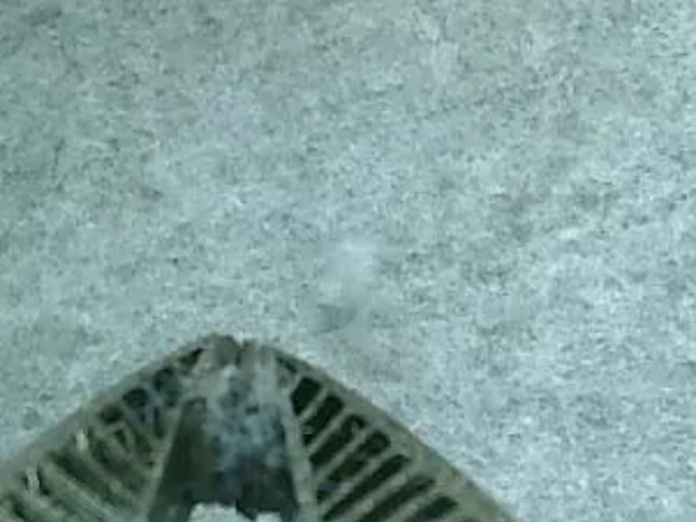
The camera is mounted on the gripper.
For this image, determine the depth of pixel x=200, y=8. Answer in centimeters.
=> 23.9 cm.
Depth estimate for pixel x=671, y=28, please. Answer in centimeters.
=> 23.4 cm.
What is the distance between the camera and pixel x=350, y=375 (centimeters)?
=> 20.3 cm.
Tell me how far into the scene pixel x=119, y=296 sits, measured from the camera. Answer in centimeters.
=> 20.9 cm.
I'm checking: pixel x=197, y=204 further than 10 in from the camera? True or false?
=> False.
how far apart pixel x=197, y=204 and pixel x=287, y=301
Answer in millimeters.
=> 29 mm.
